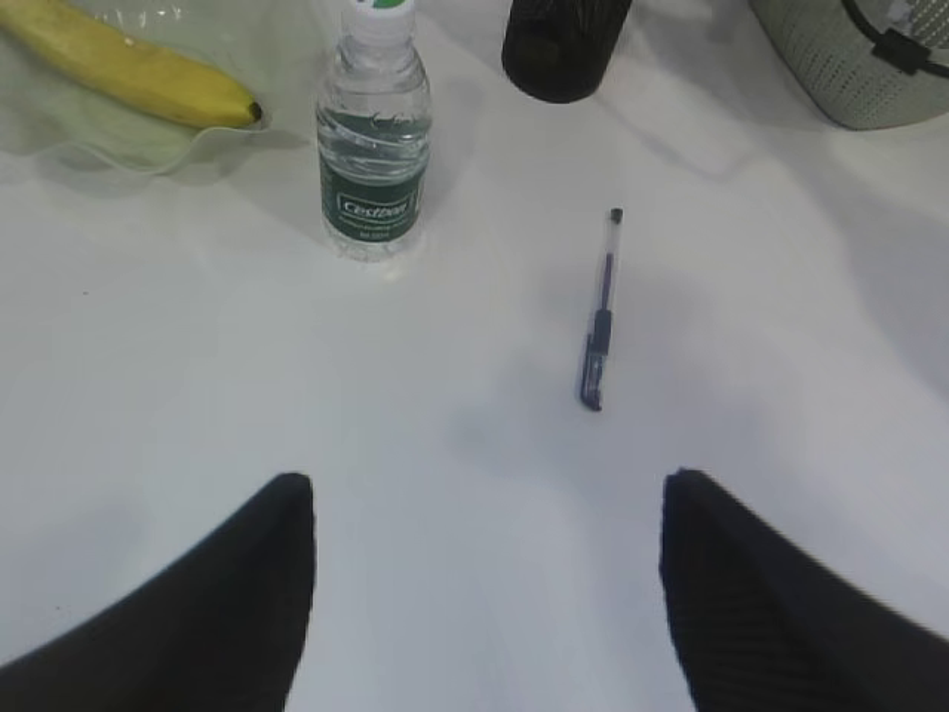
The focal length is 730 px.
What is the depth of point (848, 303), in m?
0.494
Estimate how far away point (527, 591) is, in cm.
37.5
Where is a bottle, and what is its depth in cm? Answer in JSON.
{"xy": [371, 149], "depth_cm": 36.7}
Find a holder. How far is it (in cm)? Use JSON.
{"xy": [565, 36], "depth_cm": 49.9}
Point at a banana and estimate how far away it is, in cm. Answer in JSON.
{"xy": [128, 66], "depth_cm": 45.0}
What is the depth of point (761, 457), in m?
0.431
